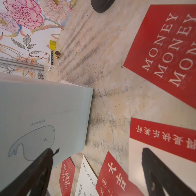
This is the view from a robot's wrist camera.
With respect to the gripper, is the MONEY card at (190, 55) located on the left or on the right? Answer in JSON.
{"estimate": "right"}
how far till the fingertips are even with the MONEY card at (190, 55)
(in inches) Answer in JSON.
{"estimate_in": 2.7}
